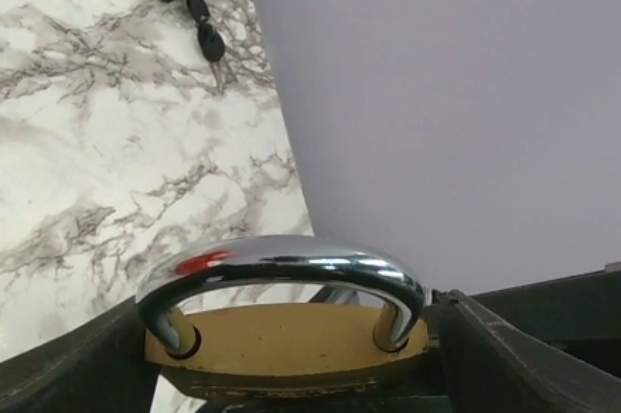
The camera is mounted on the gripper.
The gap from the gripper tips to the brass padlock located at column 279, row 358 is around 0.8 inches.
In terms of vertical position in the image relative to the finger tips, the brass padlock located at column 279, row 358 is further down.
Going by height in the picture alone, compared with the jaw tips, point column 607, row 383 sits lower.
